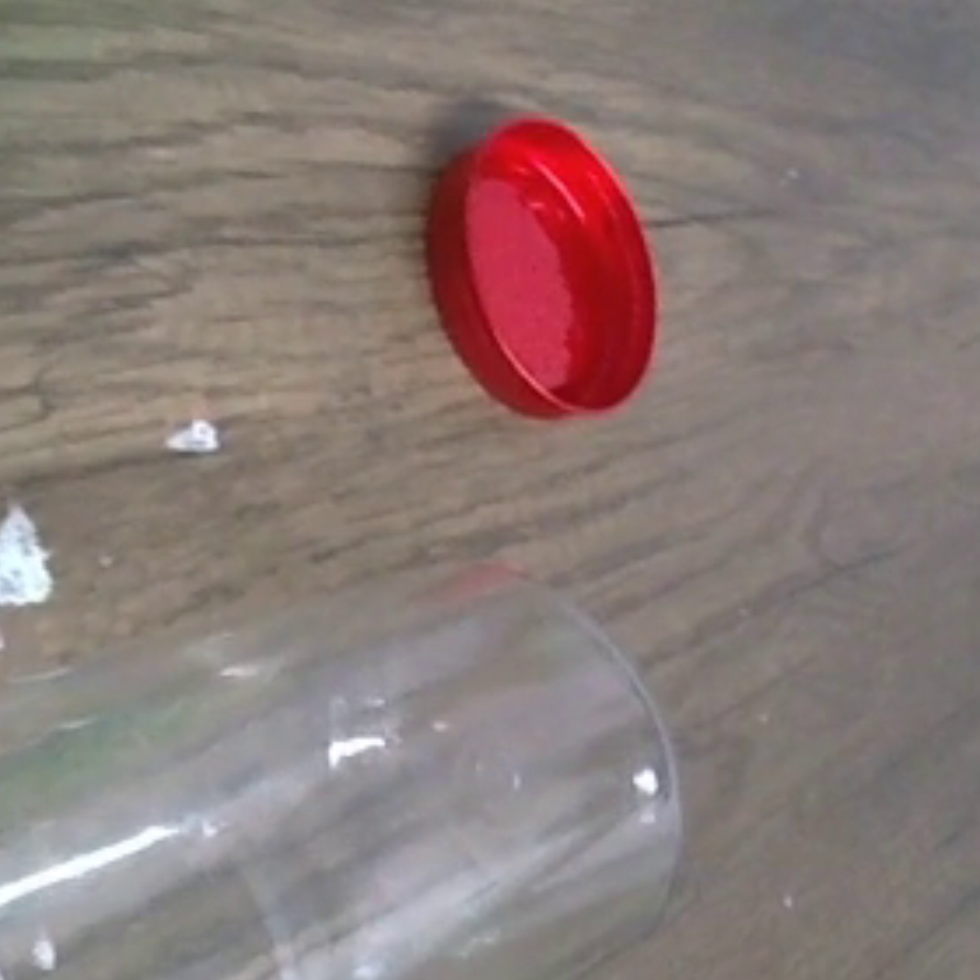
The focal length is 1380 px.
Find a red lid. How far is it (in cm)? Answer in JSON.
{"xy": [540, 267], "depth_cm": 30.8}
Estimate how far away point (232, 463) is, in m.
0.242
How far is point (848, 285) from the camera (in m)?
0.422
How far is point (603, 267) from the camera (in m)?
0.318
